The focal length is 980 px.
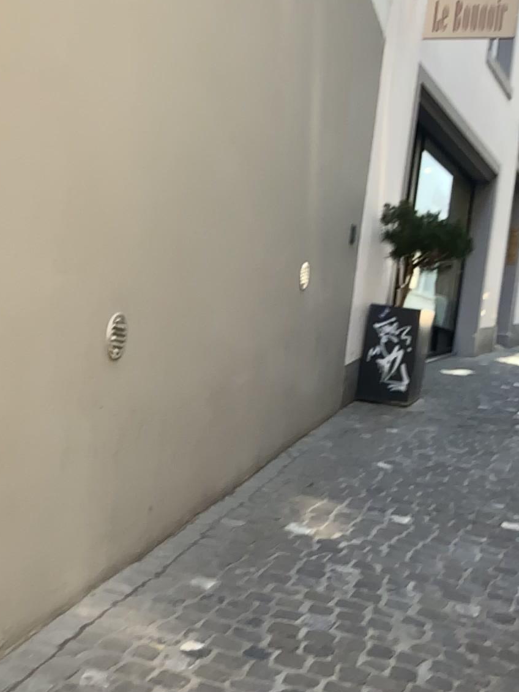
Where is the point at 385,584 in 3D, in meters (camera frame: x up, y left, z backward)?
(-0.86, -0.45, -3.55)

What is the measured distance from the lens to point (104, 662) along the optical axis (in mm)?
2660

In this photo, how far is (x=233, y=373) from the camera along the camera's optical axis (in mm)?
4548

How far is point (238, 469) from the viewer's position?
475cm

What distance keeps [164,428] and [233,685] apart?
130 cm

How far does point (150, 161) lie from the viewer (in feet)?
10.8

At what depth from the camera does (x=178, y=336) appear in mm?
3762

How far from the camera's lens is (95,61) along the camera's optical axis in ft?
9.25

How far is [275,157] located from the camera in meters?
4.90

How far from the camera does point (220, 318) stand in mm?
4249

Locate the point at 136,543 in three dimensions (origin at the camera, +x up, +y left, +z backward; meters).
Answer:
(-0.73, 0.45, -3.57)

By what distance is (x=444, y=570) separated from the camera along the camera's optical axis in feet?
12.3

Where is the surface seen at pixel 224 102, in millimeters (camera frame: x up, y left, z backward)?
(977, 144, -4014)
